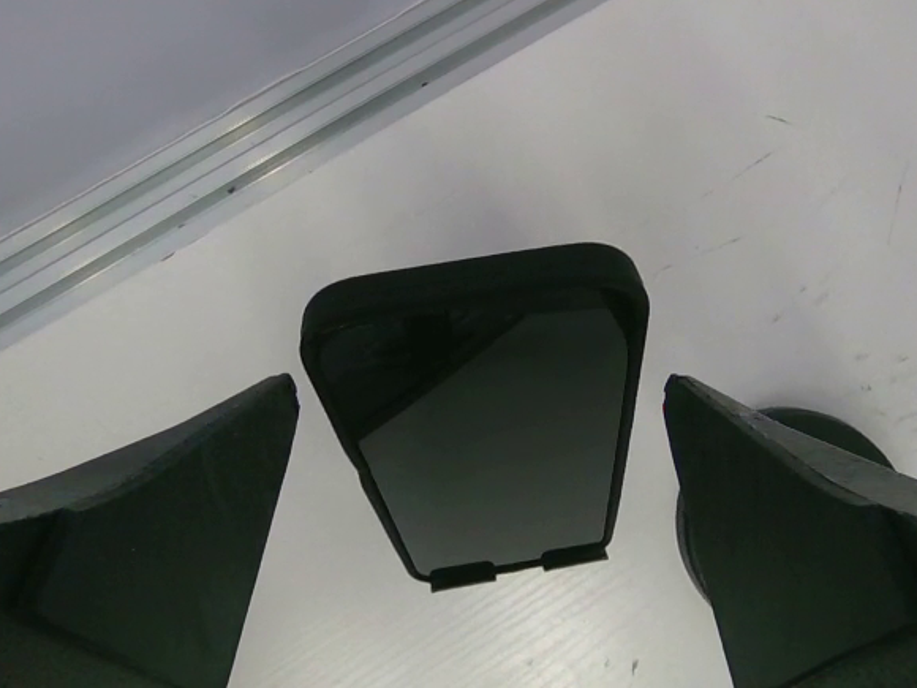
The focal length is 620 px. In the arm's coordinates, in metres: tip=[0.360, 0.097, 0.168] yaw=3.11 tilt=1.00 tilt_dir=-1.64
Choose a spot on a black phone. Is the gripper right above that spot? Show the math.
Black phone: at (490, 410)
Spot straight below the gripper: (478, 389)
Error right in the picture ≈ 0.003 m
Error up in the picture ≈ -0.006 m
Picture right, in the arm's axes = (cos(yaw), sin(yaw)) = (cos(3.11), sin(3.11)) = (-1.000, 0.032)
Picture up, in the arm's axes = (-sin(yaw), cos(yaw)) = (-0.032, -1.000)
Move = error right * picture right + error up * picture up = 0.003 * (-1.000, 0.032) + (-0.006) * (-0.032, -1.000) = (-0.003, 0.006) m
Target = tip + move = (0.360, 0.097) + (-0.003, 0.006) = (0.357, 0.103) m
Length of the move = sqrt((-0.003)^2 + 0.006^2) = 0.007 m
Lined up (within 0.02 m)? 0.007 < 0.02, so yes
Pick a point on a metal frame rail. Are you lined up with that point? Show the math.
Metal frame rail: at (293, 119)
Spot straight below the gripper: (478, 389)
Error right in the picture ≈ -0.098 m
Error up in the picture ≈ 0.149 m
Picture right, in the arm's axes = (cos(yaw), sin(yaw)) = (cos(3.11), sin(3.11)) = (-1.000, 0.032)
Picture up, in the arm's axes = (-sin(yaw), cos(yaw)) = (-0.032, -1.000)
Move = error right * picture right + error up * picture up = -0.098 * (-1.000, 0.032) + 0.149 * (-0.032, -1.000) = (0.093, -0.152) m
Target = tip + move = (0.360, 0.097) + (0.093, -0.152) = (0.453, -0.055) m
Length of the move = sqrt(0.093^2 + (-0.152)^2) = 0.178 m
Lined up (within 0.02 m)? 0.178 >= 0.02, so no
